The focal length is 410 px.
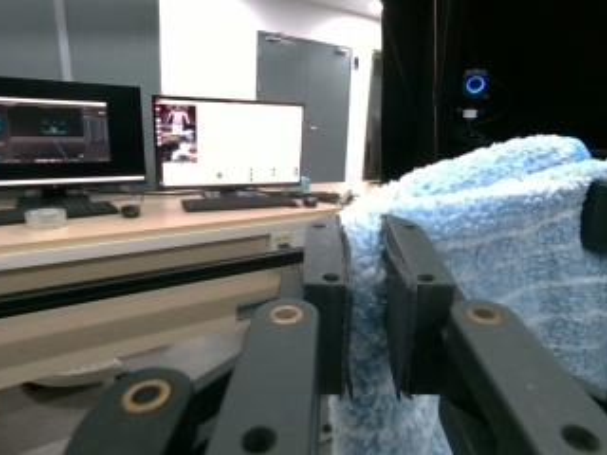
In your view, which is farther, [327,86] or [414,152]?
[327,86]

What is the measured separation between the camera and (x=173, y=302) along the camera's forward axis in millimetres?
1388

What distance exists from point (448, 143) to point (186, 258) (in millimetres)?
942

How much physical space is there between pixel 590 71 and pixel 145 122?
1552mm

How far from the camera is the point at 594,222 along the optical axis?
14.6 cm

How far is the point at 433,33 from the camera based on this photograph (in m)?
1.263

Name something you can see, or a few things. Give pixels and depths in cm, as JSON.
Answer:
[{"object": "fluffy cloth", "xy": [505, 247], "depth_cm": 14.3}]

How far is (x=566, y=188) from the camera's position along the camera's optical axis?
0.145 m

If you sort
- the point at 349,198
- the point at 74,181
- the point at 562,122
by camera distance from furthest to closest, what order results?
the point at 349,198
the point at 74,181
the point at 562,122

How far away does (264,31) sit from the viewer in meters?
4.261

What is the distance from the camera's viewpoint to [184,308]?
4.637ft

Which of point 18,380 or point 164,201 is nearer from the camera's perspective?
point 18,380

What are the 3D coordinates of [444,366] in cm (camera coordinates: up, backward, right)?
(-2.6, -7.6, 2.7)

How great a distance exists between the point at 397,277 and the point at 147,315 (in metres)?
1.400

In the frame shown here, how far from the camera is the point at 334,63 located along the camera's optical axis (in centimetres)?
478.2

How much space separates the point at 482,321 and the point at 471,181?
0.085 meters

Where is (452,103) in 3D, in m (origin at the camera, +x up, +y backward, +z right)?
(0.408, -1.330, 0.489)

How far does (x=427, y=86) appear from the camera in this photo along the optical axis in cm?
129.7
